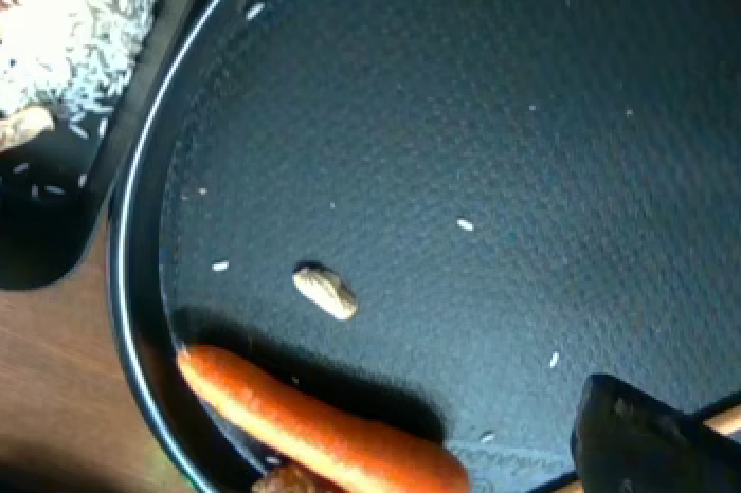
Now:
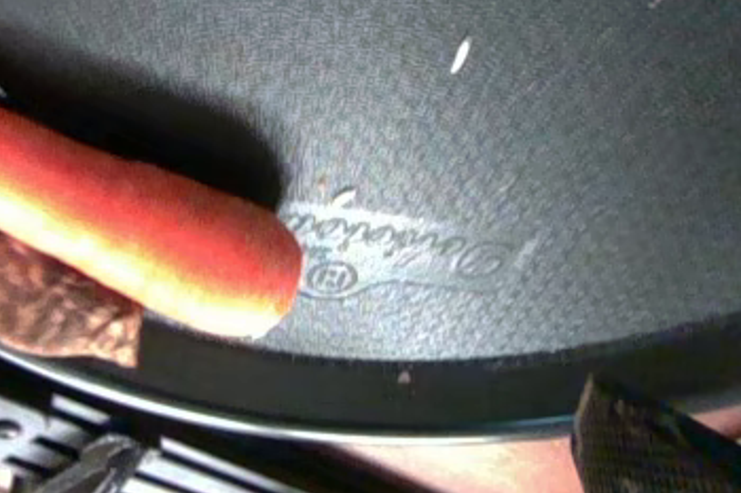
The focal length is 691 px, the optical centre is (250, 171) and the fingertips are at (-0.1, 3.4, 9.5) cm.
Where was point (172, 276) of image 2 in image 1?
[400, 490]
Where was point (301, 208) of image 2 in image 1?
[460, 444]
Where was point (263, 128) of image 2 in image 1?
[440, 399]
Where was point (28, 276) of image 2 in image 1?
[306, 492]
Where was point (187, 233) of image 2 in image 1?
[407, 464]
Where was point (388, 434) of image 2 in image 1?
out of view
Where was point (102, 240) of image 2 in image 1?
[362, 469]
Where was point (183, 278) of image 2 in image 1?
[406, 491]
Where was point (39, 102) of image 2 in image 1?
[326, 392]
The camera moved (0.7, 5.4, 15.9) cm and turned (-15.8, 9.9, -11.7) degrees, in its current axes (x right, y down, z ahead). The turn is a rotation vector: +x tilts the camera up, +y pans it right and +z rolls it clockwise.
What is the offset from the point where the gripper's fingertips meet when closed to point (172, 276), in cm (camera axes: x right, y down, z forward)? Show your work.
Match in image 1: (400, 490)
Lens distortion: too large to triangulate
Depth by eye ≈ 15.5 cm
Right of the camera = (x - centre x) × depth / focal length = (172 - 250) × 15.5 / 691 = -1.7 cm
Down from the camera = (y - centre y) × depth / focal length = (276 - 171) × 15.5 / 691 = 2.4 cm
From the fingertips = (right, down, depth) - fingertips = (-1.7, 2.4, 15.5) - (-0.1, 3.4, 9.5) = (-1.6, -1.0, 6.0) cm
Would the fingertips close on that exact spot? no
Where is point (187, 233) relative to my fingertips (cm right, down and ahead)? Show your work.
Match in image 1: (407, 464)
Lens distortion: too large to triangulate
Depth by eye ≈ 15.5 cm
Right of the camera = (x - centre x) × depth / focal length = (187 - 250) × 15.5 / 691 = -1.4 cm
Down from the camera = (y - centre y) × depth / focal length = (233 - 171) × 15.5 / 691 = 1.4 cm
From the fingertips = (right, down, depth) - fingertips = (-1.4, 1.4, 15.5) - (-0.1, 3.4, 9.5) = (-1.3, -2.0, 6.0) cm
Would the fingertips close on that exact spot? no
